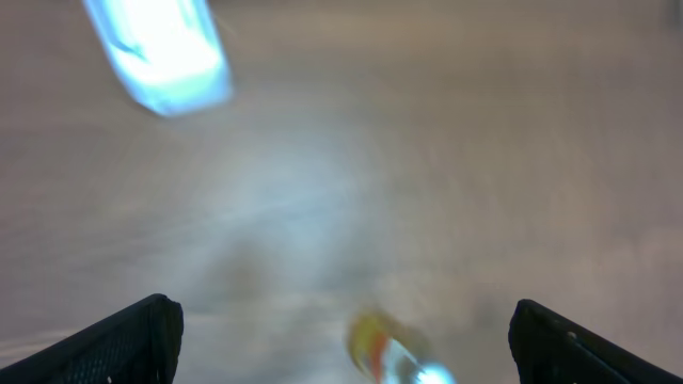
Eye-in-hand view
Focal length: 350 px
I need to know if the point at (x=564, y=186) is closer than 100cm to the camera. Yep.
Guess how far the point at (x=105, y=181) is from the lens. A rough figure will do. Roughly 36cm.
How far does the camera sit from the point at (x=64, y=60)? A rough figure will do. Roughly 37cm.
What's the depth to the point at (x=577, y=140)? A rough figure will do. Roughly 50cm.
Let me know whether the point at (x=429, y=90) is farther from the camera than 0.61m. Nope.
